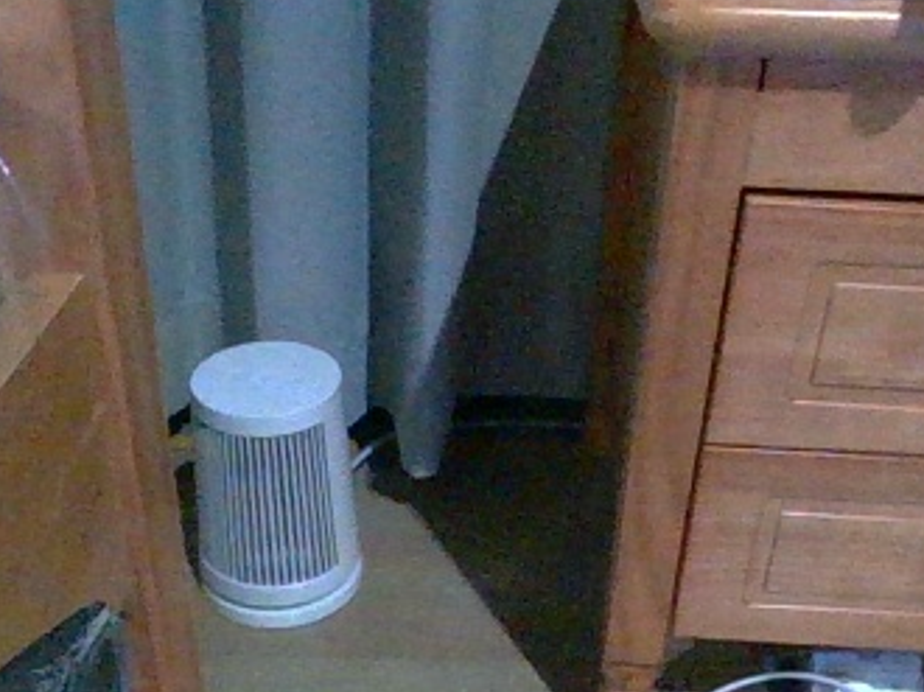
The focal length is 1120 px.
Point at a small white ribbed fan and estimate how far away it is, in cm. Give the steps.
Position in the image: (273, 444)
Opposite edges: (269, 342), (283, 625)
Span in the image = sqrt((283 - 269)**2 + (625 - 342)**2) = 283 px
Physical span ~ 21.8 cm
Depth = focal length * physical span / span in the image = 1120 * 21.8 / 283 = 86.3 cm
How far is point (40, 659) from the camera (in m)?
0.090
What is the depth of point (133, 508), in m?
0.513
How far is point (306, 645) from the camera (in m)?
0.860
